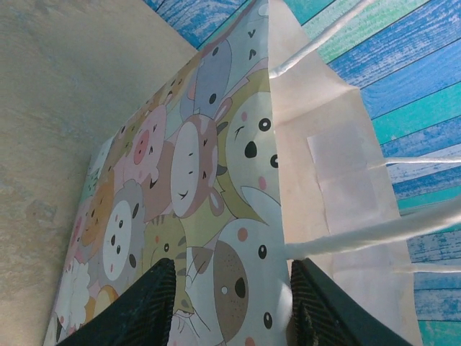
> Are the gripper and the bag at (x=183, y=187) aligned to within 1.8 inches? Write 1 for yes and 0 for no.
1
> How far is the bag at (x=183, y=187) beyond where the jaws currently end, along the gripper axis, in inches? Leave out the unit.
2.1
